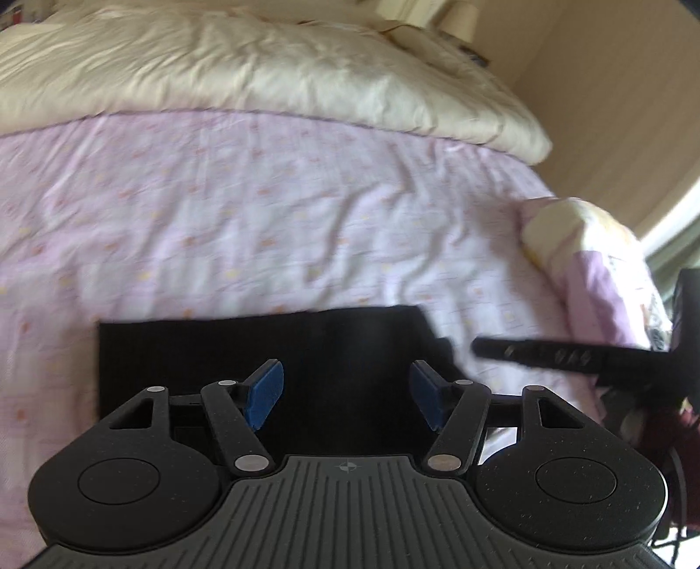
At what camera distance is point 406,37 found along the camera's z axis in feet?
2.839

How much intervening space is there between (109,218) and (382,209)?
0.348 meters

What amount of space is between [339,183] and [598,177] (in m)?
1.536

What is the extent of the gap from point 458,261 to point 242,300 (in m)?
0.293

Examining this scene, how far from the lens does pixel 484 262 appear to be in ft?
1.490

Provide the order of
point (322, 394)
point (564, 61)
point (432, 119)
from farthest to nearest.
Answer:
point (564, 61) → point (432, 119) → point (322, 394)

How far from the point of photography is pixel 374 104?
1.766ft

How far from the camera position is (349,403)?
0.264m

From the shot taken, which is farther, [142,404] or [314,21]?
[314,21]

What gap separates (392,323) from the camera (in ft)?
1.077

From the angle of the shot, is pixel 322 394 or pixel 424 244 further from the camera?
pixel 424 244

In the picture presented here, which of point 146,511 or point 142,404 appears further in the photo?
point 142,404

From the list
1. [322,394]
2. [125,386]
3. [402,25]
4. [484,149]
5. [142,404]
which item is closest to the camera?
[142,404]

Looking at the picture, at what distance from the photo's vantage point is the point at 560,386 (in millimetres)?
370

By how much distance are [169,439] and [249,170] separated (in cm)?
39.6

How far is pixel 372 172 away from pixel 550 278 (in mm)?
353

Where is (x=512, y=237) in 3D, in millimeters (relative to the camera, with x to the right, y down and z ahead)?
(298, -99, 528)

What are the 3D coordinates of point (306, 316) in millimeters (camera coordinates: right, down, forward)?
(-37, 23, 298)

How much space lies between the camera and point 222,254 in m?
0.310

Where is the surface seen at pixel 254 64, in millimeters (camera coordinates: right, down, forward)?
(-152, -373, 423)

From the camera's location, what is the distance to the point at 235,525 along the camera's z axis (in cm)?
4.3

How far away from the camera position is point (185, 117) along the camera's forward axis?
1.372 ft

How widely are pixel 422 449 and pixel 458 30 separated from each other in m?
1.931
